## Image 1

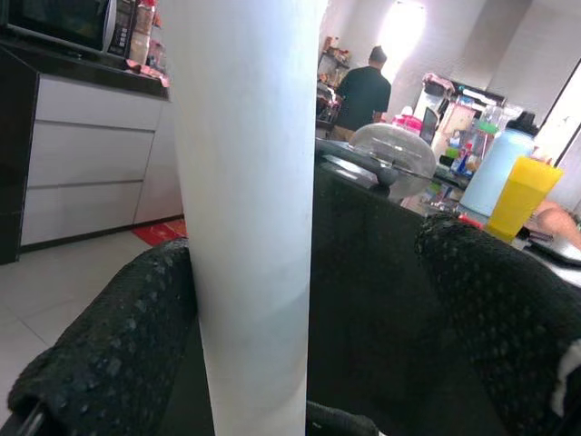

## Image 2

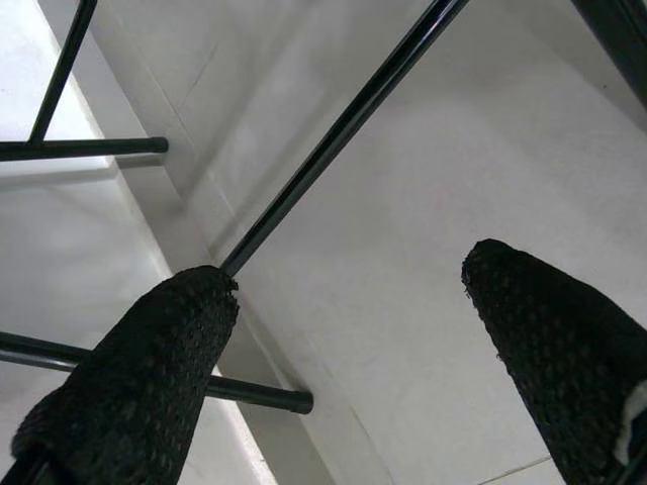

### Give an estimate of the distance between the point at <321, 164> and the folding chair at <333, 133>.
approx. 3.7 cm

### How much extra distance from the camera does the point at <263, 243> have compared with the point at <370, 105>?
approx. 21.1 cm

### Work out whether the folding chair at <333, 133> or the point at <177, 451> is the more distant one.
the folding chair at <333, 133>

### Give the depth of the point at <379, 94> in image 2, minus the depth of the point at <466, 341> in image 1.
27.2 cm

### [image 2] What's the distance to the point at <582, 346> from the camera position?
approx. 6.4 cm

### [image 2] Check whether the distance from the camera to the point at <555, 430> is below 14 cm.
yes

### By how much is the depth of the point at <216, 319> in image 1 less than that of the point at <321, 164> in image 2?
31.8 cm

